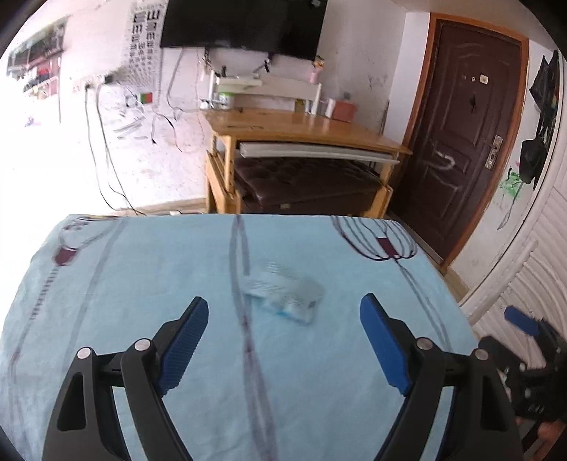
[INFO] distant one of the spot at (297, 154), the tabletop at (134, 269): the spot at (297, 154)
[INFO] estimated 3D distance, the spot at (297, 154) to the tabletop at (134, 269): 0.82m
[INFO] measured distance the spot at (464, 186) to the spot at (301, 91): 1.36m
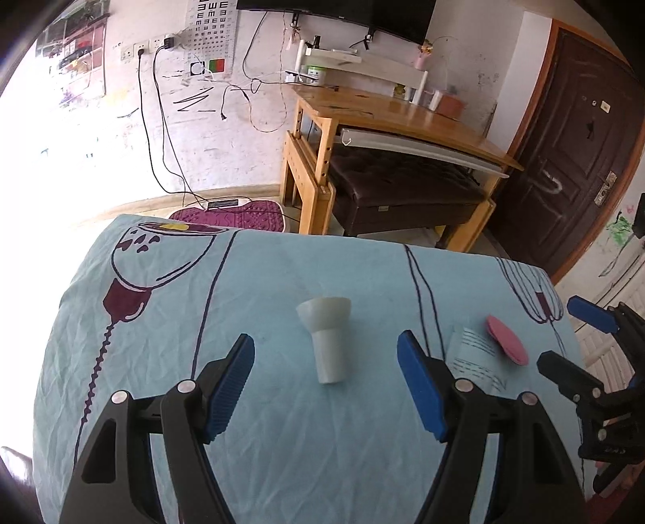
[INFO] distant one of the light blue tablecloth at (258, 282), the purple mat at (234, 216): the purple mat
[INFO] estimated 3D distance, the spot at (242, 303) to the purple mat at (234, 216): 1.10m
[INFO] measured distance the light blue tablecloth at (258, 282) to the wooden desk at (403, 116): 0.90m
